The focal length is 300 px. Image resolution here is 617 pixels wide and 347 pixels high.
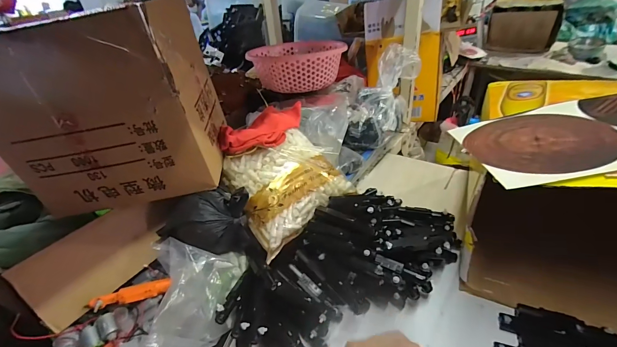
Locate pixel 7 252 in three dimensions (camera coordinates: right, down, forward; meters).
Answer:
(-0.502, 0.133, 0.499)

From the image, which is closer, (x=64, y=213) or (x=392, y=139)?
(x=64, y=213)

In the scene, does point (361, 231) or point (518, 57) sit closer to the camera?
point (361, 231)

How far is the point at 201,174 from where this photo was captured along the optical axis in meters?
0.503

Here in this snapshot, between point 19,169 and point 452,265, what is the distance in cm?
74.5

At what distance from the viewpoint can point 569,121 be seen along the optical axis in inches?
17.61

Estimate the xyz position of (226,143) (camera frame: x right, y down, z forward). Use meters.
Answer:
(-0.155, -0.057, 0.566)

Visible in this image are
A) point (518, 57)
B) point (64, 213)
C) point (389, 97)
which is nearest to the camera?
point (64, 213)

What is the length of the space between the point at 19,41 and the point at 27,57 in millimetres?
20

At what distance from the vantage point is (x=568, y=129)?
1.399 ft

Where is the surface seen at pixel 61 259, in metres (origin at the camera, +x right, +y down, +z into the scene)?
(-0.389, 0.136, 0.472)

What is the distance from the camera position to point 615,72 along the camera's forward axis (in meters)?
1.212

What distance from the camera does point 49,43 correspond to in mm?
382

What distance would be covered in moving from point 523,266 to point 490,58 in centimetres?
132.9

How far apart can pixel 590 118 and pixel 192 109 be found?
593mm

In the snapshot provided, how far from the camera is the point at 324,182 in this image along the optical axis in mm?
574

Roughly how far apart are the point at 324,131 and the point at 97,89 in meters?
0.411

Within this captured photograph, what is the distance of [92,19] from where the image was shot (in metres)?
0.368

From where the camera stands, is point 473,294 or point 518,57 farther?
point 518,57

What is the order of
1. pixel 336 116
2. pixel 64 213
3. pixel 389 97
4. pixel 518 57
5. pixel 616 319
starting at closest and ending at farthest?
1. pixel 616 319
2. pixel 64 213
3. pixel 336 116
4. pixel 389 97
5. pixel 518 57

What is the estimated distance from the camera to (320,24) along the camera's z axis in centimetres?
124.7

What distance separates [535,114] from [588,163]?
0.168 metres

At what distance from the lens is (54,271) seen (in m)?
0.463
